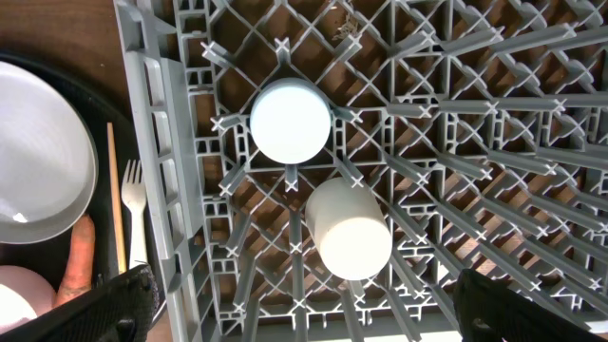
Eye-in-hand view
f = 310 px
Operator: Which way should the gripper move sideways to bump into the carrot, right or left, from the camera's view?
Robot: left
Operator: Sweeping left in the camera image, does the gripper travel toward or away from the carrot?
Robot: toward
